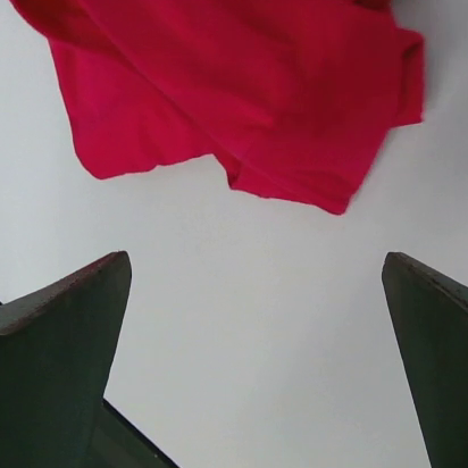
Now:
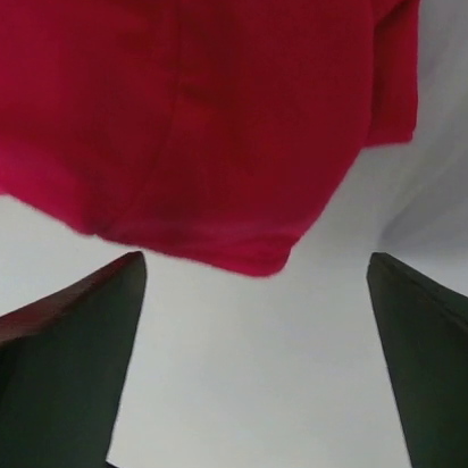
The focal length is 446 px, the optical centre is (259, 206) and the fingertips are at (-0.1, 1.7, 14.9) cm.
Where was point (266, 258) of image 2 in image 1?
[336, 197]
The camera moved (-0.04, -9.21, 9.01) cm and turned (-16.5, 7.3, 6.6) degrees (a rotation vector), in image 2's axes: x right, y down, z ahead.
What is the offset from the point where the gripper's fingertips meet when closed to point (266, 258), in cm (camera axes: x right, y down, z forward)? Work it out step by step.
Match in image 1: (336, 197)
Lens distortion: small
Corrected for the turn = (336, 197) rotated by (16.5, -7.3, -6.6) degrees = (271, 59)
Disparity in y = 59 − 258 = -199 px
Pixels from centre = 59 − 206 = -147 px
Depth = (focal length × move down − pixels from centre × move ahead) / disparity = (446 × (-9.21) − (-147) × 9.01) / (-199) = (-4107.66 − (-1324.47)) / (-199) = -2783.19 / (-199) = 14.0 cm
Right of the camera = (x − centre x) × depth / focal length = (266 − 259) × 14.0 / 446 = 0.2 cm
Down from the camera = (y − centre y) × depth / focal length = (258 − 206) × 14.0 / 446 = 1.6 cm
Offset = (right, down, depth) − fingertips = (0.2, 1.6, 14.0) − (-0.1, 1.7, 14.9) = (0.3, -0.1, -0.9) cm
Would the fingertips close on that exact spot? yes
